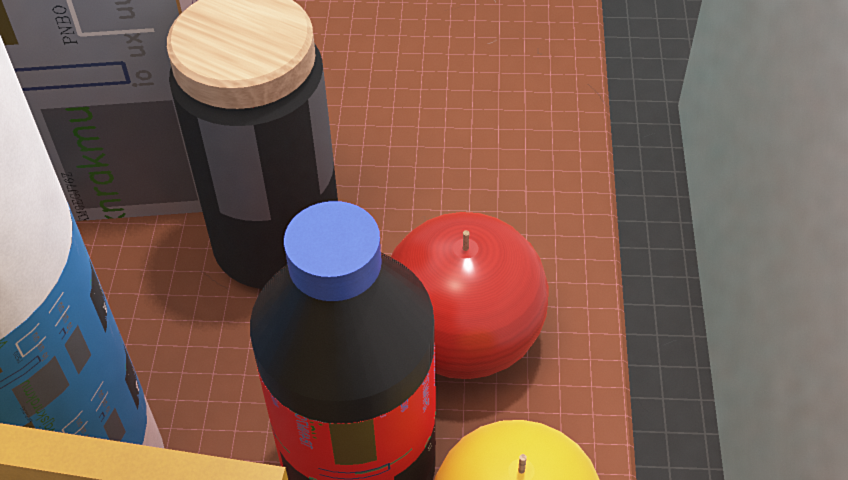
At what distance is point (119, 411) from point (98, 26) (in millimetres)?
159

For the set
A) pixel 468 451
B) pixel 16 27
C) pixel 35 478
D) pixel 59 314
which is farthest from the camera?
pixel 16 27

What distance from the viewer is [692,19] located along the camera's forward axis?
5.188ft

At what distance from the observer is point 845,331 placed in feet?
2.63

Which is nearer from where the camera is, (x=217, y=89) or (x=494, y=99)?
(x=217, y=89)

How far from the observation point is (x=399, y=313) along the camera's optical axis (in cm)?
38.0

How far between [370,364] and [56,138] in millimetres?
220

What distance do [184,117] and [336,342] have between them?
13.4 cm

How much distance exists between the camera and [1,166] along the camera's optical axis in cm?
30.5

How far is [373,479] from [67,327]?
0.422ft

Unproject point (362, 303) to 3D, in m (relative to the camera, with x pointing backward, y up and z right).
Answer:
(-0.369, -0.020, -0.020)

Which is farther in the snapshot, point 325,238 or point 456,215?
point 456,215

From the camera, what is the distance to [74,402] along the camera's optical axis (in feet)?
1.25

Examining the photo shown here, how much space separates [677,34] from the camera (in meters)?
1.56

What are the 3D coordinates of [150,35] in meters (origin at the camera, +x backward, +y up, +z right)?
(-0.473, 0.084, -0.112)

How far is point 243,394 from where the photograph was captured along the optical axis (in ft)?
1.65

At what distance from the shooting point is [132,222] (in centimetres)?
56.2
